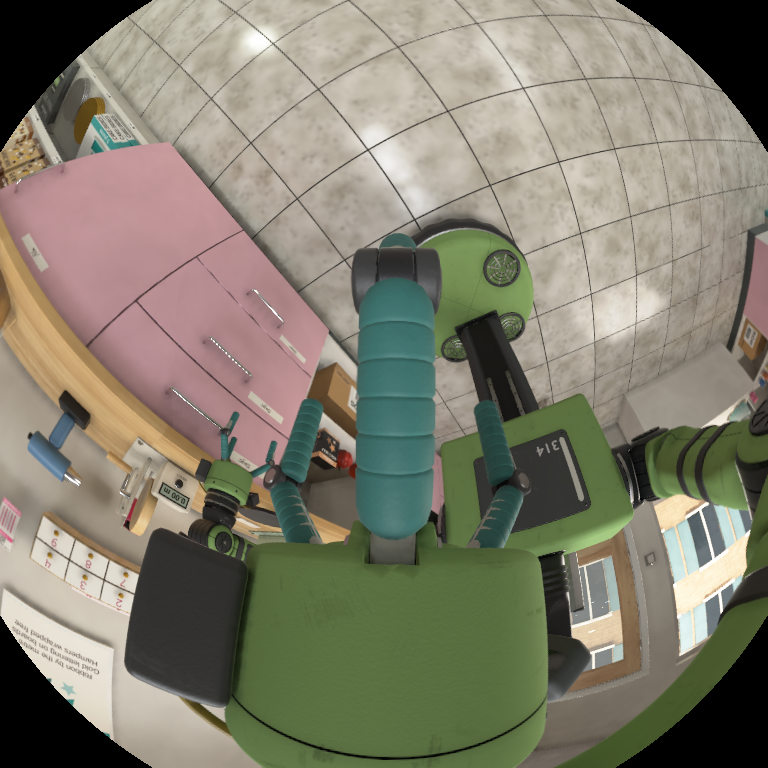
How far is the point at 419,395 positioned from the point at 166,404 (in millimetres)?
620

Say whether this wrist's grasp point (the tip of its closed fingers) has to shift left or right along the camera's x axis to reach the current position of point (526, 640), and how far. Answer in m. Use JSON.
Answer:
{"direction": "right", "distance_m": 0.018}

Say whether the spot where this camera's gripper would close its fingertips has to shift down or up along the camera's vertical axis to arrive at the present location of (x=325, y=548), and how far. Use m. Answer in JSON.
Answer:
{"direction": "down", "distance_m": 0.037}

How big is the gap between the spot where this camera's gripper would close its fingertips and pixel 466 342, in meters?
0.829

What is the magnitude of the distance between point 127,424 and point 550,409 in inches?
32.67

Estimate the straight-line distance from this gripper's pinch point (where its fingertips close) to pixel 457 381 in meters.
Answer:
1.412

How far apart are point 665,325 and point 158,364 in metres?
2.416

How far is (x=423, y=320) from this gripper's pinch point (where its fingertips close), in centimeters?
8.9

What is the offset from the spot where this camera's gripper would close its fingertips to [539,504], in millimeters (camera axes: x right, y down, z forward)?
(203, 172, 166)

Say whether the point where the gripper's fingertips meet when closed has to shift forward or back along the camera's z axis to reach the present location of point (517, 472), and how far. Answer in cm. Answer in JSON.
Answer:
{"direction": "back", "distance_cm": 2.0}

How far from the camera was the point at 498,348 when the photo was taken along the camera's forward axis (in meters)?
0.788

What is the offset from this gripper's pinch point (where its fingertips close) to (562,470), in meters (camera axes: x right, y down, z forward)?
(0.243, 0.130, 0.175)

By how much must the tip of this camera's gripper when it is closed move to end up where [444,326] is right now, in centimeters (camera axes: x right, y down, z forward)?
(21.7, -20.5, 83.7)

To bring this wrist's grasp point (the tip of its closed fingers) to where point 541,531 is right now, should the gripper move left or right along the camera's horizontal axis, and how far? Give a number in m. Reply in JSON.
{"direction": "right", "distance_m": 0.198}

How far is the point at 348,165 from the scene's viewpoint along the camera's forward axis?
2.487 ft

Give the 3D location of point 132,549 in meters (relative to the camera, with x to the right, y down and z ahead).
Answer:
(-0.881, 0.580, 0.518)

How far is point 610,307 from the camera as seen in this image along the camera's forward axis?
1046mm

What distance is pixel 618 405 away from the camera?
156.4 cm

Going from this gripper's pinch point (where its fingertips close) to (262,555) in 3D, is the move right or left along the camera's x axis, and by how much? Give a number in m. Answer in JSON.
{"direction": "left", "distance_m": 0.032}

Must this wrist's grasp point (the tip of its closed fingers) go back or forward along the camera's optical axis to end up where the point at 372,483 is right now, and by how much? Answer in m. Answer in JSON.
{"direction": "back", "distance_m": 0.092}
